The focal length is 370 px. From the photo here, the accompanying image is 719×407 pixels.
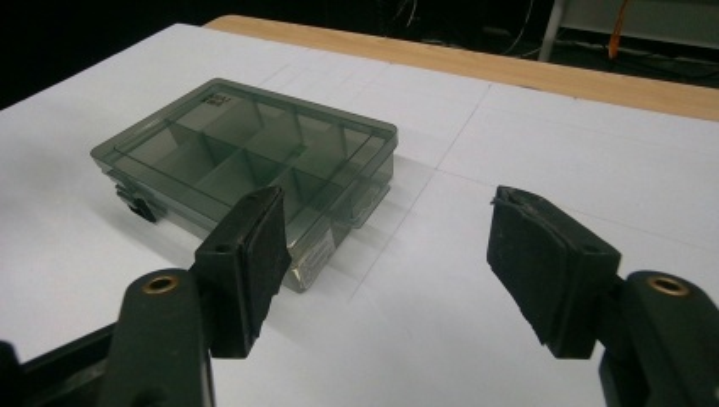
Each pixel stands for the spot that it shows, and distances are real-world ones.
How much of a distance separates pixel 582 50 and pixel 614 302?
1.744 meters

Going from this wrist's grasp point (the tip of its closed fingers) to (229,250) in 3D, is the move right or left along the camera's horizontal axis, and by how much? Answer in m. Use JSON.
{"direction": "left", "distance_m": 0.034}

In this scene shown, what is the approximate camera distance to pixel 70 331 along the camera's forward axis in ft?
0.763

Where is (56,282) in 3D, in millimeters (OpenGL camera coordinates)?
(-215, -56, -260)

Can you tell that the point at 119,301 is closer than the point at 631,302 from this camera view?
No

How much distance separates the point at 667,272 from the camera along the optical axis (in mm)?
226

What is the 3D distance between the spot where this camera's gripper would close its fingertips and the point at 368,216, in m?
0.159

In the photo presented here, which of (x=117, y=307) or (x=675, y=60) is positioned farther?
(x=675, y=60)

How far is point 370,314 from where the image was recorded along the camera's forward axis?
223mm

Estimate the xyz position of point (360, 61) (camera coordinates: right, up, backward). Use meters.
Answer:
(0.002, 0.171, -0.445)

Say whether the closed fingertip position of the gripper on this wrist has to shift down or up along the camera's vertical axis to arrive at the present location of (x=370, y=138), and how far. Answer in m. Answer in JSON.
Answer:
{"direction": "up", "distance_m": 0.053}

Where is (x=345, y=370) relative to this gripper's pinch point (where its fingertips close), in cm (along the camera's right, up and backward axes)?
(-1.6, -8.5, -9.0)

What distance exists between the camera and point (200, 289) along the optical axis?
7.3 cm

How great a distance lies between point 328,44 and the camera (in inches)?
20.72

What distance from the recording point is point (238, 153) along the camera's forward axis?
27.8cm

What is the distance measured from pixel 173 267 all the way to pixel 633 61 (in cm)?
173.0

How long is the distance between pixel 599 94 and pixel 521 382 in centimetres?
32.8

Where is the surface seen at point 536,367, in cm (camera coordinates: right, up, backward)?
(9.5, -8.7, -19.5)

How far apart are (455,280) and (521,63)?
1.094ft

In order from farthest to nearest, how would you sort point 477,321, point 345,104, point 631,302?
point 345,104 → point 477,321 → point 631,302

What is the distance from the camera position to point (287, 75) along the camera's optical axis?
17.31 inches

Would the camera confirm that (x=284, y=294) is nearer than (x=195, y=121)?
Yes

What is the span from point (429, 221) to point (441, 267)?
39mm

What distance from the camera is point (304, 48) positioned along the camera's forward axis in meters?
0.486

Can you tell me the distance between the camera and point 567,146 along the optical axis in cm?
31.1

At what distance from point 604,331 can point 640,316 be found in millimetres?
12

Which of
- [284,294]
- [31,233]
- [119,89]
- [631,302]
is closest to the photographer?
[631,302]
